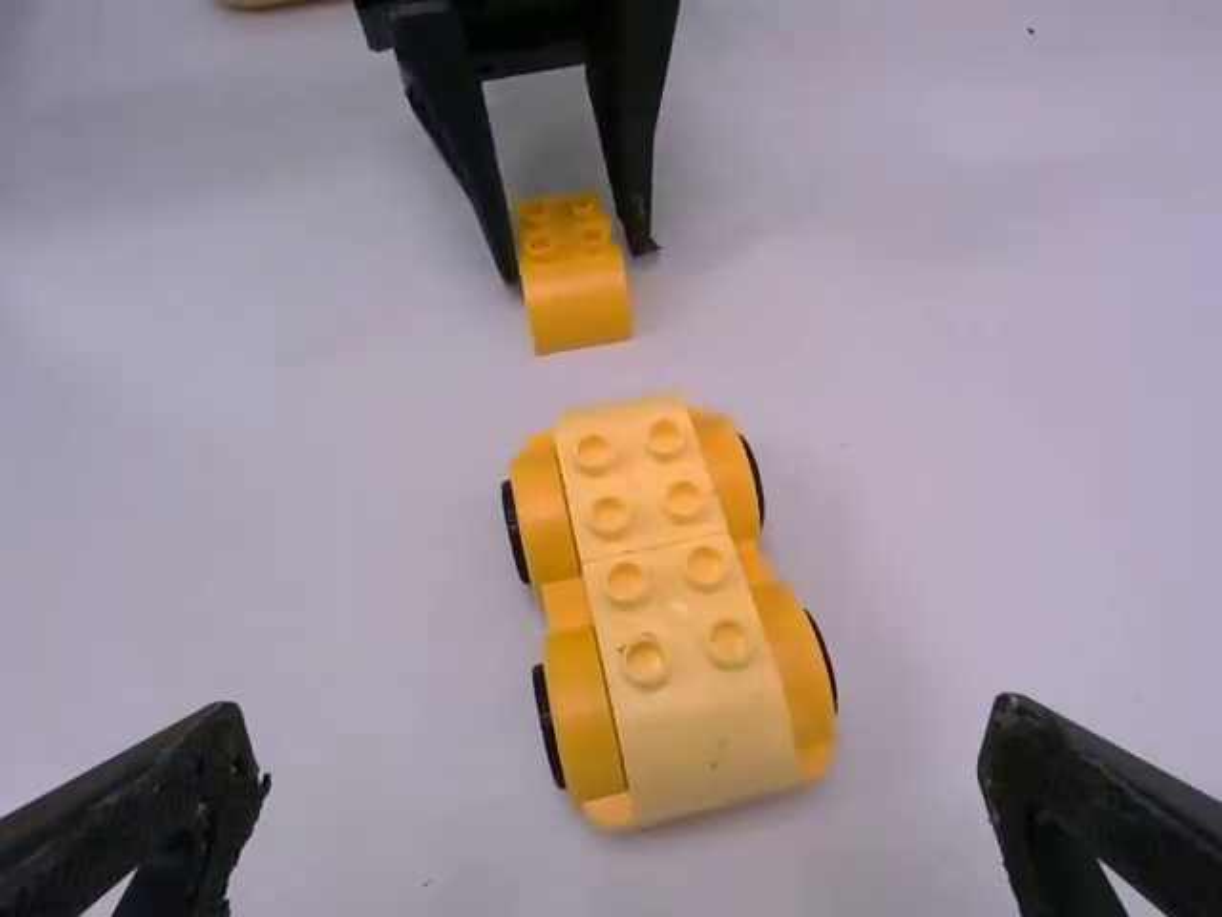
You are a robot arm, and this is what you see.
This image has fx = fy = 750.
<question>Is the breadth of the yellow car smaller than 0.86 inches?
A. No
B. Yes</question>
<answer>A</answer>
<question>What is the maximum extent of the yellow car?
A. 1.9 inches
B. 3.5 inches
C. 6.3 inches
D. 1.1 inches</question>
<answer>B</answer>
